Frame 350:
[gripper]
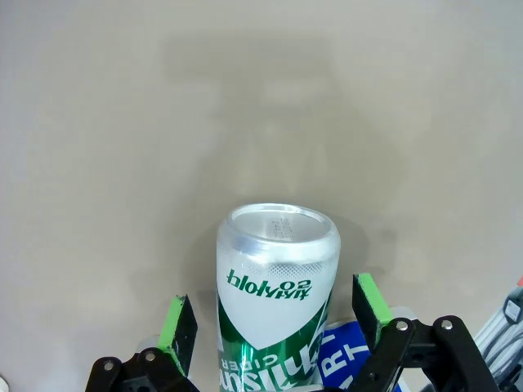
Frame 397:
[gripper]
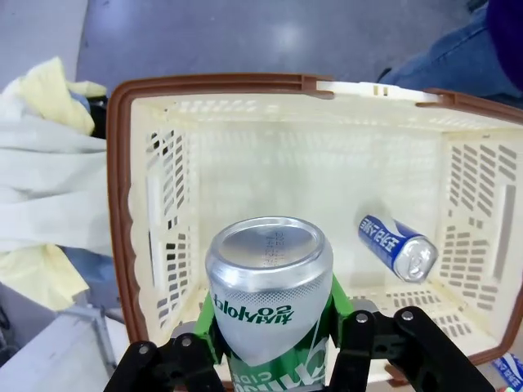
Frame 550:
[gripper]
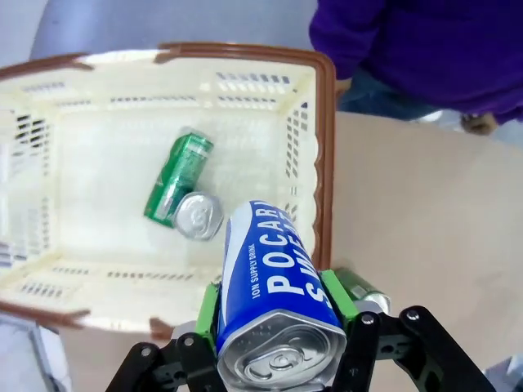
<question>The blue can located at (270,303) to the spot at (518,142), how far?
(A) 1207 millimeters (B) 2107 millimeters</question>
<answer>(B)</answer>
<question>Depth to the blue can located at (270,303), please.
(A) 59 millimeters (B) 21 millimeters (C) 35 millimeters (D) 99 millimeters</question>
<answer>(D)</answer>
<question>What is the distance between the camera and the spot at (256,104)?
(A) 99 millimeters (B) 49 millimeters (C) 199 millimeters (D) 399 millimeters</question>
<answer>(D)</answer>
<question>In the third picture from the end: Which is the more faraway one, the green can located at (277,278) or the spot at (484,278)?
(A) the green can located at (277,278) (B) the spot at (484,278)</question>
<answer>(B)</answer>
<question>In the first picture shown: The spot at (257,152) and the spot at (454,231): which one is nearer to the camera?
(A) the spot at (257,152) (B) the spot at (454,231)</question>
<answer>(A)</answer>
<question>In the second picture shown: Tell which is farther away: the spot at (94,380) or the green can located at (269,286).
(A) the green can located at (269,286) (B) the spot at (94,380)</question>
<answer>(B)</answer>
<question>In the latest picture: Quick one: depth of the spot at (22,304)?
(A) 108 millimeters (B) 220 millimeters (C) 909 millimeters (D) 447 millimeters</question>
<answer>(B)</answer>
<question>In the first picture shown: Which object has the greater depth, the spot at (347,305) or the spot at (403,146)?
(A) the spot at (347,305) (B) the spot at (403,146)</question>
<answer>(A)</answer>
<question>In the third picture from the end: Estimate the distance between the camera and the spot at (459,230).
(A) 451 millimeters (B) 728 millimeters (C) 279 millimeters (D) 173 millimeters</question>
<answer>(D)</answer>
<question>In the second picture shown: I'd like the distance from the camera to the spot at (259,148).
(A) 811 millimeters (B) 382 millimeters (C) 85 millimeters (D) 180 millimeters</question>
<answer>(B)</answer>
